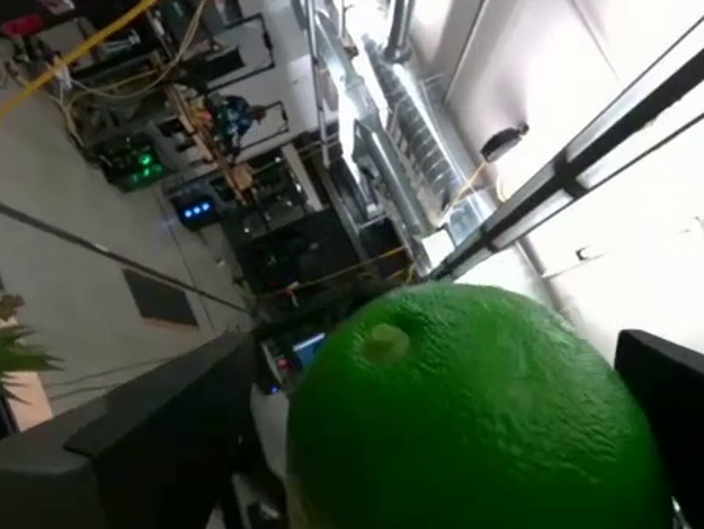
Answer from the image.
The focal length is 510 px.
The estimated depth of the held lime at pixel (472, 413) from the camera is 0.07 metres.
Between the surface at (268, 182) and the surface at (174, 109), the lens is nearest to the surface at (174, 109).
Comparing how far the surface at (450, 85) and the surface at (99, 21) are from the camera, the nearer is the surface at (99, 21).
As far as I can tell, the surface at (373, 123) is 5.34 metres from the camera.
The scene depth at the surface at (700, 49) is 1.19 metres.
In camera coordinates, the surface at (72, 124) has a depth of 3.88 metres.
The real-world distance between the held lime at pixel (472, 413) and the surface at (373, 123) is approximately 5.48 metres.
